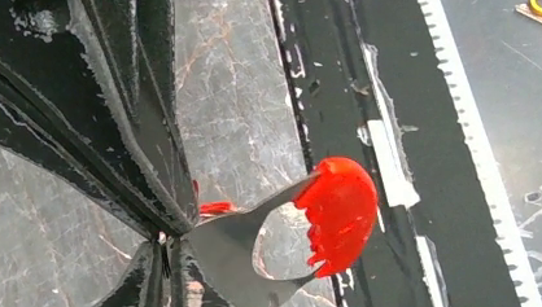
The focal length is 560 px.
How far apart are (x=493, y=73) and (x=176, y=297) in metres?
0.412

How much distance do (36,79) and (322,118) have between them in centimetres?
37.8

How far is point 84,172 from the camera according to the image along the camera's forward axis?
11.1 cm

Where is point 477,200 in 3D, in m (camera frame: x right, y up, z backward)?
(0.144, -0.034, -0.427)

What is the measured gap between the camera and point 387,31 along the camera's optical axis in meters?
0.477

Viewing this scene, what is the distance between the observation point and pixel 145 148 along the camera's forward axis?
0.388ft

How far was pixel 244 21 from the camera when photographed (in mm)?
492

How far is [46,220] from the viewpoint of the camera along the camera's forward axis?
440 millimetres

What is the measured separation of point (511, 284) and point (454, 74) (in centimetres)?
16.1

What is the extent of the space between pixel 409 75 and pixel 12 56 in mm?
410

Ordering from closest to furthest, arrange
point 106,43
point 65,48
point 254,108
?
point 65,48
point 106,43
point 254,108

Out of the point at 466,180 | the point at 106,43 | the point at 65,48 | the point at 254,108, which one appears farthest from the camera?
the point at 254,108

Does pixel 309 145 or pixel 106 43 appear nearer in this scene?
pixel 106 43

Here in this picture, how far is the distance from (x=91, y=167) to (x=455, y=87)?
392 mm

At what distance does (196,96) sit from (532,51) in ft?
0.848

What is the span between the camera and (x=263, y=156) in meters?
0.450

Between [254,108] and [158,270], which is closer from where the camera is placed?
[158,270]

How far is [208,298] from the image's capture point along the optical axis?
101 millimetres

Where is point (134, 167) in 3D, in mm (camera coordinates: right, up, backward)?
(-28, -3, -114)

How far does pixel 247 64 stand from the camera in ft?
1.570

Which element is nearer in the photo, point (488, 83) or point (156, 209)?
point (156, 209)

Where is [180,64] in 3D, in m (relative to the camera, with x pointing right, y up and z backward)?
(-0.079, 0.077, -0.482)

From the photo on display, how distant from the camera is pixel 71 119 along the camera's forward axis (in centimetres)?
9.7
